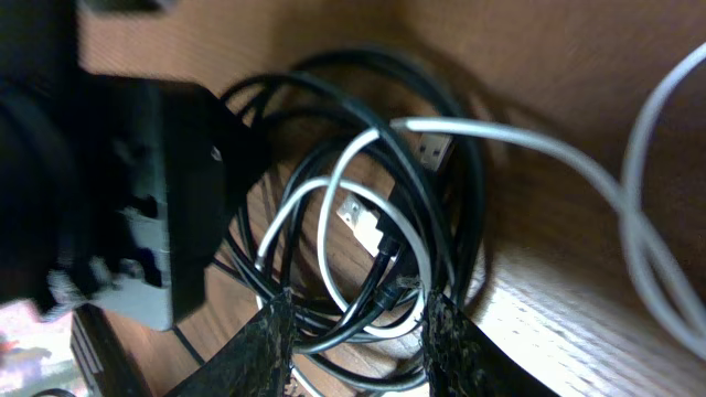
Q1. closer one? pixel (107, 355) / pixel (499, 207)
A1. pixel (499, 207)

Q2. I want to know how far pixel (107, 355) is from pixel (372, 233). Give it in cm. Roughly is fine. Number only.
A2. 35

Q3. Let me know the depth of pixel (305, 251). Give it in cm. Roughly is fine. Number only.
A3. 18

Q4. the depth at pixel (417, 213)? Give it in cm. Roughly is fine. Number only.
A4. 12

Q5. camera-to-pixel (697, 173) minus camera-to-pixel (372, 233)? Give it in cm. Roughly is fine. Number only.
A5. -6

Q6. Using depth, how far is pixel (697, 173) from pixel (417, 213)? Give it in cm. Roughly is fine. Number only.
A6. 7

